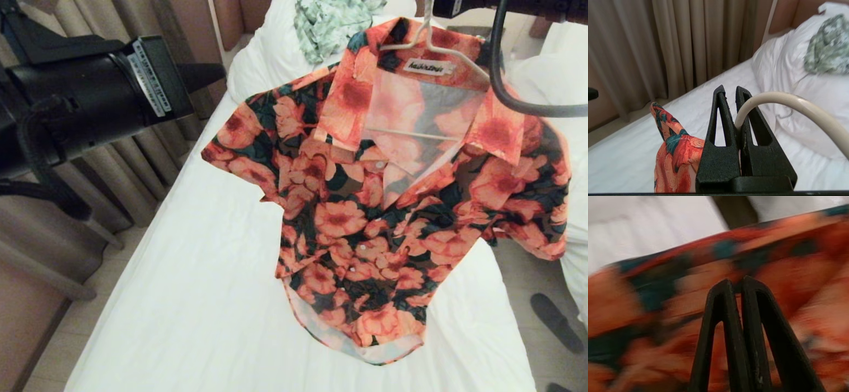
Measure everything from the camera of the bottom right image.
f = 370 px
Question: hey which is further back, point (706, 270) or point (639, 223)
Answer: point (639, 223)

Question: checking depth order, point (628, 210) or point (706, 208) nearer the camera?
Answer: point (628, 210)

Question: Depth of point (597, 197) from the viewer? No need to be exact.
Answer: 0.94 m

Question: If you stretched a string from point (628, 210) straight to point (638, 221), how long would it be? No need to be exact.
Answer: 0.04 m

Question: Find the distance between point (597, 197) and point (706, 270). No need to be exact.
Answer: 0.87 m

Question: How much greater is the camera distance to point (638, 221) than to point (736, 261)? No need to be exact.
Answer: 0.89 m

